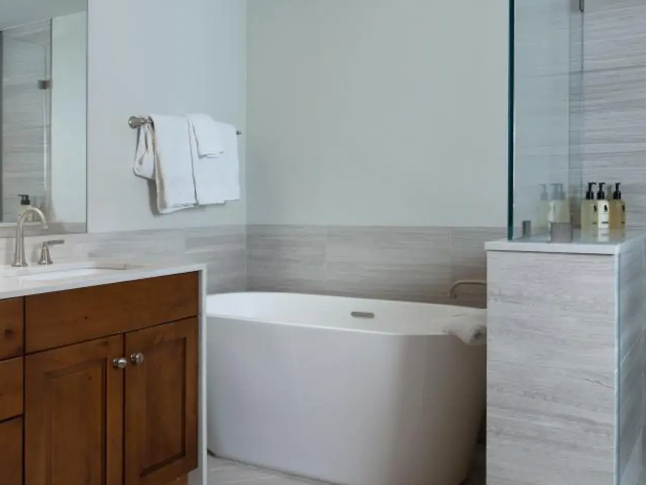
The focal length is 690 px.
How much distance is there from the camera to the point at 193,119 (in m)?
3.17

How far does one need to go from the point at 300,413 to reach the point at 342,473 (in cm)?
27

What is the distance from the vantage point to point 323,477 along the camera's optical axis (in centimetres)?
267

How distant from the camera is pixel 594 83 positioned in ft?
8.43

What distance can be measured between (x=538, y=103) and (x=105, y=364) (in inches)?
61.2

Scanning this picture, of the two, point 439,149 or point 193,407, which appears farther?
point 439,149

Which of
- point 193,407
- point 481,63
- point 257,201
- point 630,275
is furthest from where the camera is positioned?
point 257,201

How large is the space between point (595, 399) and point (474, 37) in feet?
5.93

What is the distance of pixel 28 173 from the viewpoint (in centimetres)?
264

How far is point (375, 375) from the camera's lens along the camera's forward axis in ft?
8.13

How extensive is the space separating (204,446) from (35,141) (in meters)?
1.32

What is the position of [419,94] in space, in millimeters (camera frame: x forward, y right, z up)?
(3163, 451, 687)

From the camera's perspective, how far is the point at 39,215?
266 centimetres

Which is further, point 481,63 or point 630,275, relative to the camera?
point 481,63

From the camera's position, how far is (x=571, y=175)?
228cm

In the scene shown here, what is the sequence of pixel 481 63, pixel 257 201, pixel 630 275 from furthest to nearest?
1. pixel 257 201
2. pixel 481 63
3. pixel 630 275

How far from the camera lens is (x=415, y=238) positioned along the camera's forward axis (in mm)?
3182

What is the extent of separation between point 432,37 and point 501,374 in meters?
1.79

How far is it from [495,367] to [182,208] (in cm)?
180

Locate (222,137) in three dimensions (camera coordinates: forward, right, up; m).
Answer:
(3.32, -0.48, 0.51)

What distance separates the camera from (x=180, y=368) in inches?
95.8

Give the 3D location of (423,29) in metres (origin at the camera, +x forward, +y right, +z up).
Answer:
(3.14, 0.46, 0.98)

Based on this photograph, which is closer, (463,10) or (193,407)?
(193,407)
